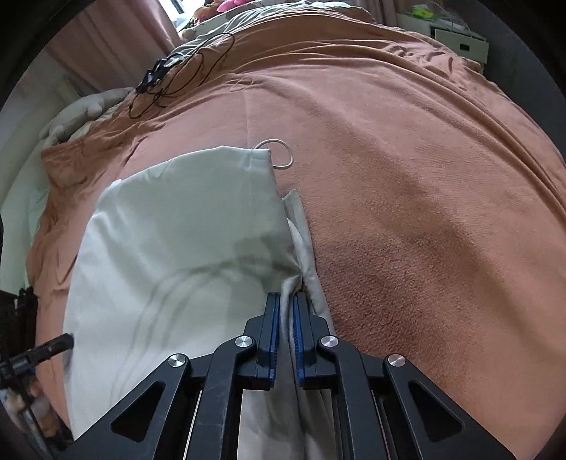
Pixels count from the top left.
Guess how far the spot at x=435, y=236 is from the lens. Round it. Say it as you would aloud. Twelve centimetres.
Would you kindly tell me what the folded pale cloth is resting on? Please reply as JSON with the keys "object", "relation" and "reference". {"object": "folded pale cloth", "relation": "on", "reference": "peach-brown sheet"}
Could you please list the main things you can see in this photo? Folded pale cloth, peach-brown sheet, dark cable, pale box-like object, black gripper fingers
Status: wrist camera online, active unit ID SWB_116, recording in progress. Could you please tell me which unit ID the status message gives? SWB_116
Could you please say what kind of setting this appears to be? A bed in a room
Measure the straight-line distance from the garment at x=177, y=241 to the spot at x=463, y=165. Round it. Say it as you would aloud. Twenty-five centimetres.
